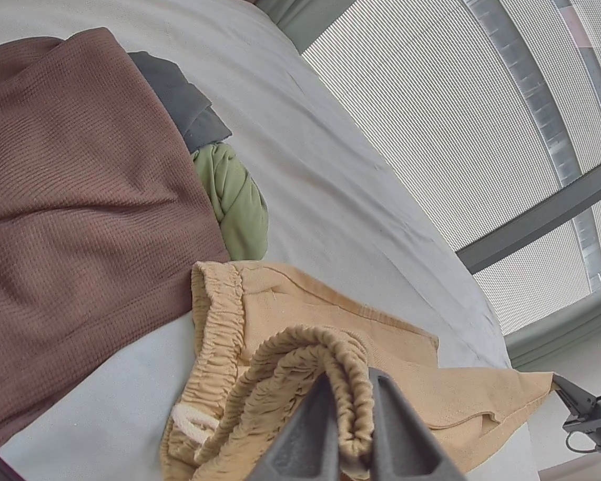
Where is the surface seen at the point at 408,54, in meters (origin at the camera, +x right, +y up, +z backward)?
(0.409, 0.754, -0.901)

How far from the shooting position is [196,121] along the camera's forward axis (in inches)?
9.71

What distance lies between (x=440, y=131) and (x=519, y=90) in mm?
413

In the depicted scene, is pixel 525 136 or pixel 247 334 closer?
pixel 247 334

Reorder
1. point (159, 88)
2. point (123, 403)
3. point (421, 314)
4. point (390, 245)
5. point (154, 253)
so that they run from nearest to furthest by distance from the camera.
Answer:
point (123, 403), point (154, 253), point (159, 88), point (421, 314), point (390, 245)

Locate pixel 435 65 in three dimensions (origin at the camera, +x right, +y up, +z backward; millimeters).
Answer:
(525, 719, -897)

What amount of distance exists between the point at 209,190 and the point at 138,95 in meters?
0.099

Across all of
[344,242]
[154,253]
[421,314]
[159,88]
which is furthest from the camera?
[421,314]

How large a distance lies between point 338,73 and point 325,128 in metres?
0.545

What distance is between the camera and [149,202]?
0.188 metres

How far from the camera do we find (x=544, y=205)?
3.535 feet

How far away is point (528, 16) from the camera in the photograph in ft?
2.135

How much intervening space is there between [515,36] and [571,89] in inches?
14.95

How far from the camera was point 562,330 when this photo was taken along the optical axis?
121.7 centimetres

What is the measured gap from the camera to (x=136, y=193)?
180mm

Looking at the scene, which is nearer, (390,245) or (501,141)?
(390,245)

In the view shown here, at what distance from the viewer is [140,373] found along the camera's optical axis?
0.451 ft

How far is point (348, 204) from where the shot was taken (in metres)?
0.525

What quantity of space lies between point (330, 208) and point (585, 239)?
162.6 centimetres

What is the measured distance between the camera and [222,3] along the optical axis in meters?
0.588

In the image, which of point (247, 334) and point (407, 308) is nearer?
point (247, 334)

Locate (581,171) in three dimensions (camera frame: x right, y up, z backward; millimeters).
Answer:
(1428, 357, -924)

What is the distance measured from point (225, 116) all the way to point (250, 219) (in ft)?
0.648
